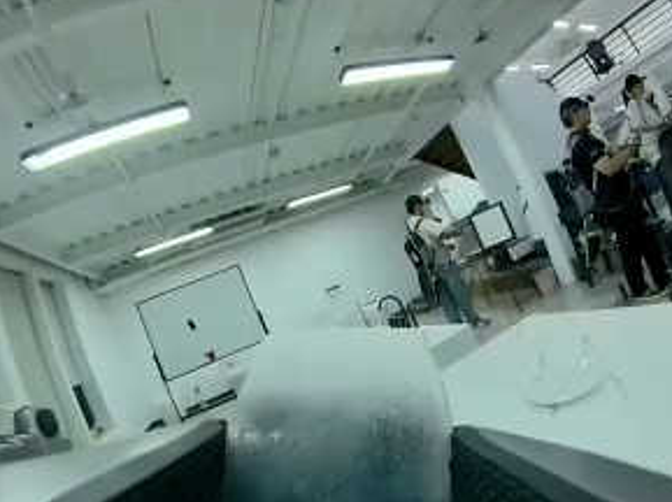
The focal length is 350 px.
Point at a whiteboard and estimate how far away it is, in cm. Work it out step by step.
Pixel: (201, 321)
Opposite edges: (186, 285), (216, 358)
Apparent size = sqrt((216 - 186)^2 + (358 - 285)^2) = 79 px
Real size: about 87.2 cm
Distance = focal length * real size / apparent size = 350 * 87.2 / 79 = 386.3 cm
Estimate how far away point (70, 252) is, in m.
4.03
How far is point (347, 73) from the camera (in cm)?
258.8
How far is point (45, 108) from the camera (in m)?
1.83
